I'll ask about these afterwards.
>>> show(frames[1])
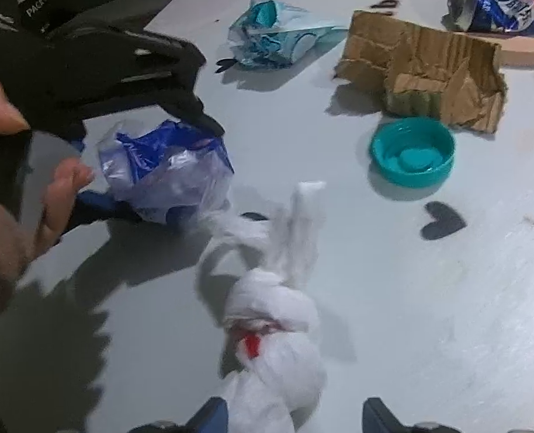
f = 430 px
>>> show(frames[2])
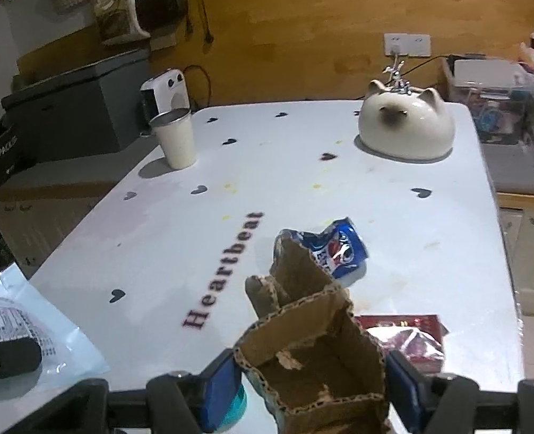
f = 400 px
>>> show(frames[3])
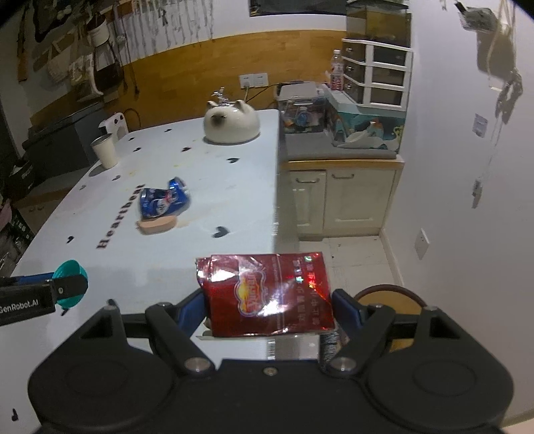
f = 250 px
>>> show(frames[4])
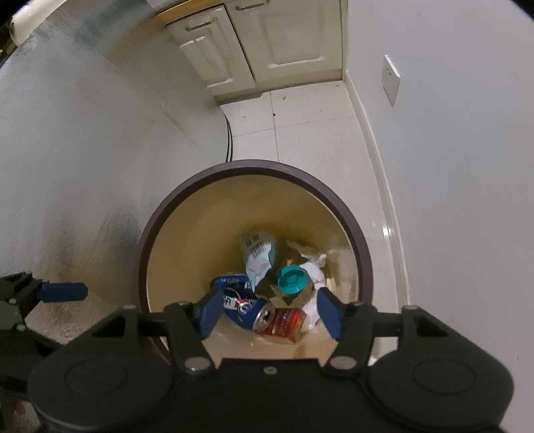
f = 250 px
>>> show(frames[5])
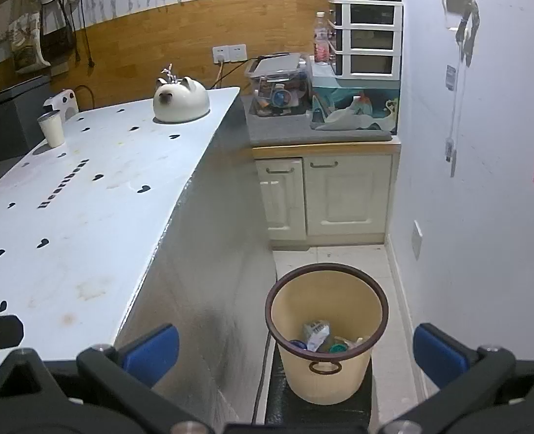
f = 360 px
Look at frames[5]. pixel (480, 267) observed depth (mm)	617
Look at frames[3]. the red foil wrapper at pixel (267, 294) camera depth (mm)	126
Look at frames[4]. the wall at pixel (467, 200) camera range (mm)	273
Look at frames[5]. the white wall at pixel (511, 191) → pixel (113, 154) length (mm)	875
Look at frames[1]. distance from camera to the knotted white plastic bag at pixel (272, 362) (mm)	151
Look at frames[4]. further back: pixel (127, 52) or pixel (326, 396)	pixel (127, 52)
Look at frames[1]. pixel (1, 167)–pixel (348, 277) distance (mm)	182
